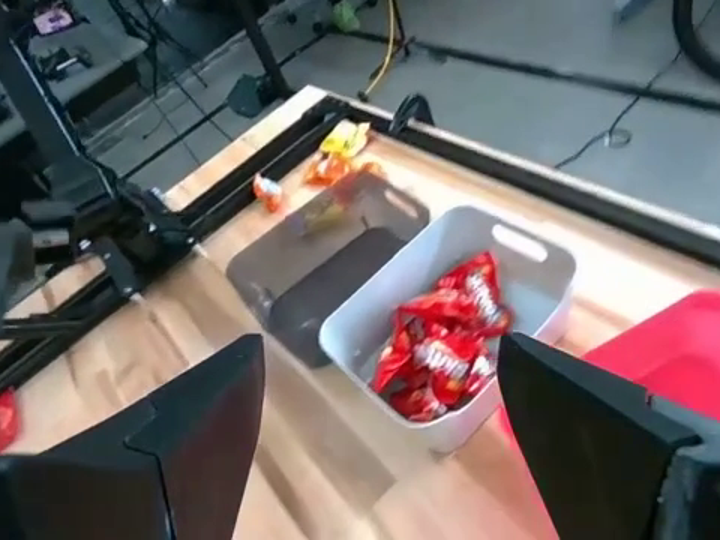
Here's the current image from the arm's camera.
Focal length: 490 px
The horizontal offset in the image from the tool tip to the grey bin @ (468, 231) is 4.4 inches to the right.
Along the tool axis, the grey bin @ (468, 231) sits beyond the tool tip by 14.3 inches.
